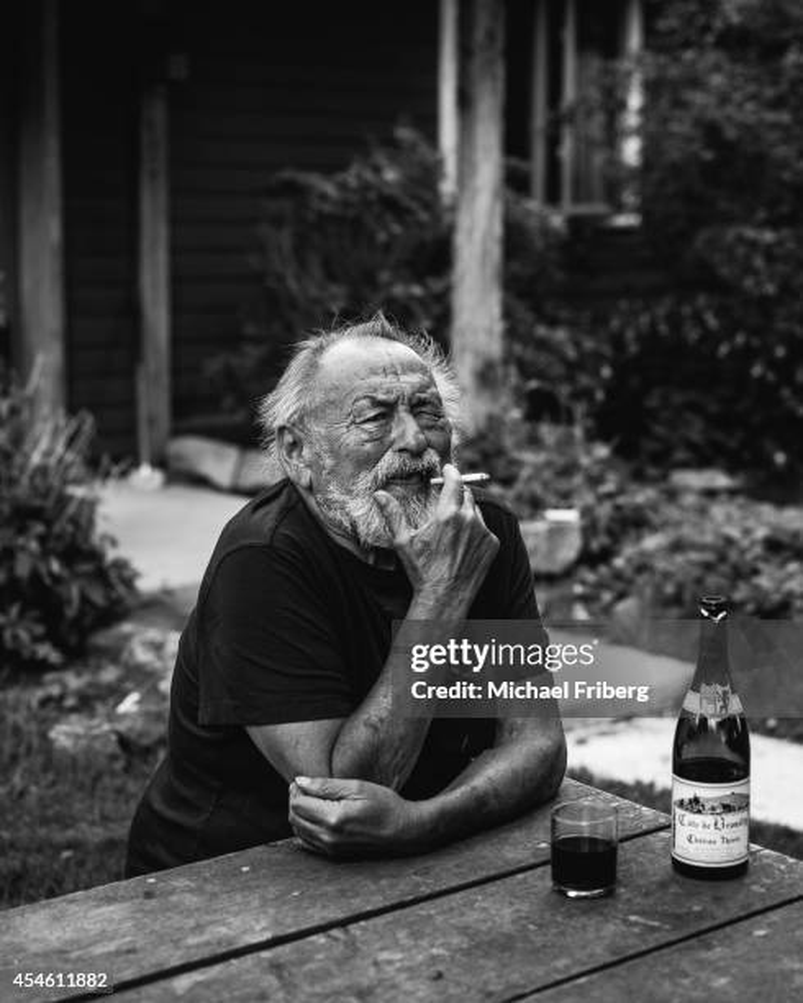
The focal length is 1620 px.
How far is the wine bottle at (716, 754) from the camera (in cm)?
227.9
